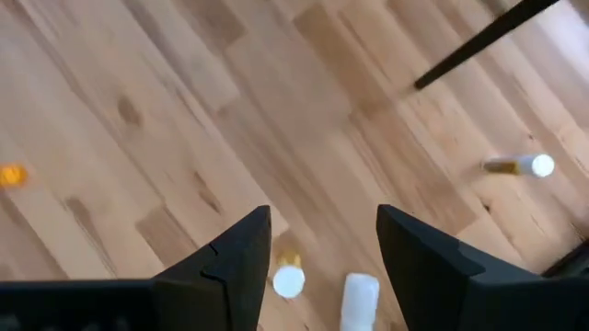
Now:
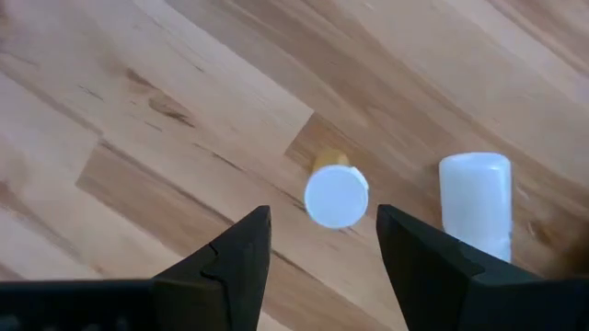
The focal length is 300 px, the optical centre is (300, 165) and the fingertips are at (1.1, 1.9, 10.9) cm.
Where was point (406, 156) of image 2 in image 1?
[331, 266]
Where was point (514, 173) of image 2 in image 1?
[381, 290]
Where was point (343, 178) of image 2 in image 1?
[294, 274]
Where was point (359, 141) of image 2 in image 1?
[309, 250]
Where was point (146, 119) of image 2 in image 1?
[193, 200]
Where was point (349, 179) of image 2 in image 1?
[297, 275]
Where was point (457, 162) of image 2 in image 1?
[355, 277]
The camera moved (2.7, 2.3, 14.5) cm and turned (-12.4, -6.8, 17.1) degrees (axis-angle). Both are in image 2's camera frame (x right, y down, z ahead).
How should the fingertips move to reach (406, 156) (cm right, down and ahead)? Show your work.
In image 1: (331, 266)
Lens distortion: small
With the camera's turn undone = (331, 266) rotated by (12.4, 6.8, -17.1) degrees = (384, 182)
Parallax in y = 182 - 156 = 26 px
Pixels from centre = 182 - 165 = 17 px
Depth = (focal length * move down - pixels from centre * move ahead) / parallax = (300 * 2.3 - 17 * 14.5) / 26 = (690 - 246.5) / 26 = 443.5 / 26 = 17.1 cm
Right of the camera = (x - centre x) * depth / focal length = (406 - 300) * 17.1 / 300 = 6.0 cm
Down from the camera = (y - centre y) * depth / focal length = (156 - 165) * 17.1 / 300 = -0.5 cm
Offset = (right, down, depth) - fingertips = (6.0, -0.5, 17.1) - (1.1, 1.9, 10.9) = (4.9, -2.4, 6.2) cm
Is that point where the fingertips would close? no
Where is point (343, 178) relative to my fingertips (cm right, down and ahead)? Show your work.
In image 1: (294, 274)
Lens distortion: small
With the camera's turn undone = (294, 274) rotated by (12.4, 6.8, -17.1) degrees = (350, 198)
Parallax in y = 198 - 178 = 20 px
Pixels from centre = 198 - 165 = 33 px
Depth = (focal length * move down - pixels from centre * move ahead) / parallax = (300 * 2.3 - 33 * 14.5) / 20 = (690 - 478.5) / 20 = 211.5 / 20 = 10.6 cm
Right of the camera = (x - centre x) * depth / focal length = (343 - 300) * 10.6 / 300 = 1.5 cm
Down from the camera = (y - centre y) * depth / focal length = (178 - 165) * 10.6 / 300 = 0.5 cm
Offset = (right, down, depth) - fingertips = (1.5, 0.5, 10.6) - (1.1, 1.9, 10.9) = (0.4, -1.4, -0.3) cm
Is that point where the fingertips would close? maybe
